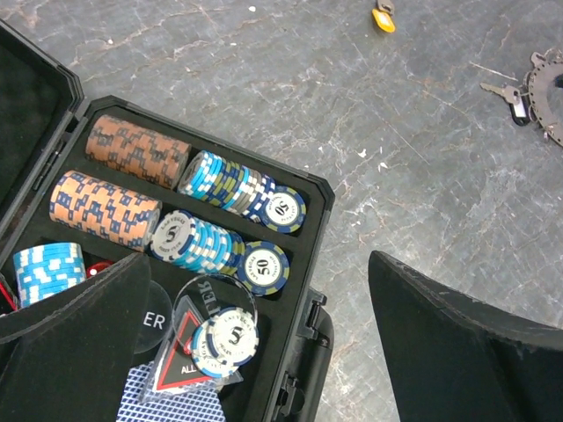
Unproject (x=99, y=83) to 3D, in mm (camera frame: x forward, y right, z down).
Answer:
(349, -171, -120)

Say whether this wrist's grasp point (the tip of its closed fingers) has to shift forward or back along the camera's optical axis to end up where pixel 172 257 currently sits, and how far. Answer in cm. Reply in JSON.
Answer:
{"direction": "forward", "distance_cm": 11.5}

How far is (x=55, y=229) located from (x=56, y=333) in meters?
0.205

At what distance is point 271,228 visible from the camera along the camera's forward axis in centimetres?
29.5

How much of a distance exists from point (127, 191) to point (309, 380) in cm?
20.0

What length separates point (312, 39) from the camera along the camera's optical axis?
428 mm

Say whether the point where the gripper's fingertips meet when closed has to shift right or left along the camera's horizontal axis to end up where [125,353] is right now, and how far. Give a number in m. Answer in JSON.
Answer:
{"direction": "left", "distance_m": 0.041}

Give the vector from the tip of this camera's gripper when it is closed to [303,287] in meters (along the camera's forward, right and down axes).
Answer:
(0.134, 0.026, 0.037)

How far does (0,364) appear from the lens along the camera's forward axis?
0.062m

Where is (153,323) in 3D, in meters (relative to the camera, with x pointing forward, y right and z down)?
(0.246, -0.085, 0.074)

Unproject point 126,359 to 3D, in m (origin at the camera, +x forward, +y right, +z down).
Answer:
(0.121, -0.051, 0.048)

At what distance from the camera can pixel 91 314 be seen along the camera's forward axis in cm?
9.6

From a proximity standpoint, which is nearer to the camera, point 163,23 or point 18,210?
point 18,210

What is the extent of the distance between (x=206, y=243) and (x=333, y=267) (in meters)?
0.136

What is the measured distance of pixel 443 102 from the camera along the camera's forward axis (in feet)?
1.474

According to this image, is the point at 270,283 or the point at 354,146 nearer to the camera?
the point at 270,283

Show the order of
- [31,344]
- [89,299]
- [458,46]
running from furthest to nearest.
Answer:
[458,46]
[89,299]
[31,344]

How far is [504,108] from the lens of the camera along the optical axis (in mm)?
472

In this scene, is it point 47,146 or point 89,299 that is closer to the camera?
point 89,299

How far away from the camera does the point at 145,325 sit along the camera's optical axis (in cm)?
24.5

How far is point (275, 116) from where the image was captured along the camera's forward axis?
1.271ft

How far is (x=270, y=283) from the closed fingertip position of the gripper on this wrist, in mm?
134

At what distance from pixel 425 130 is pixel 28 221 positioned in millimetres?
391

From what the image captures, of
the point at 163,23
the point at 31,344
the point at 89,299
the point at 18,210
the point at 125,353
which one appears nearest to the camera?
the point at 31,344

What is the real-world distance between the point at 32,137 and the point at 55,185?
0.049 meters

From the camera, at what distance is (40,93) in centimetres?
27.3

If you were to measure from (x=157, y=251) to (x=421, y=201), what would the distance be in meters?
0.272
